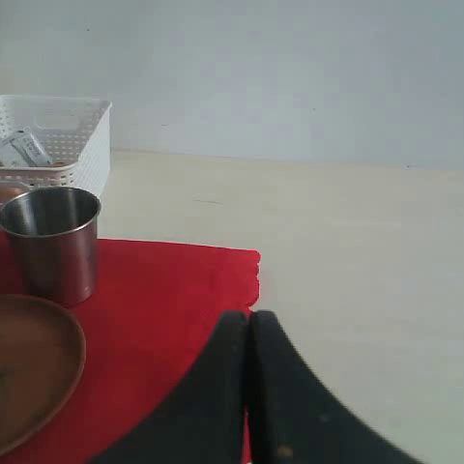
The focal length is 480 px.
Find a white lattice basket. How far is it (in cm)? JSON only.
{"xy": [71, 126], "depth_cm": 62.6}
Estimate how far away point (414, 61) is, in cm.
61.4
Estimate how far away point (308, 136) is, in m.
0.680
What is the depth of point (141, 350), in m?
0.358
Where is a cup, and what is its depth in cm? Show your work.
Position in the image: (47, 222)
Edges: (44, 297), (49, 187)
Apparent size = √((49 - 44)² + (297 - 187)²) = 110 px
True size ≈ 9.3 cm
Depth = focal length × true size / apparent size = 480 × 9.3 / 110 = 40.6 cm
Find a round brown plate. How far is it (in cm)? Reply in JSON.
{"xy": [11, 350], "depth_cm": 34.8}
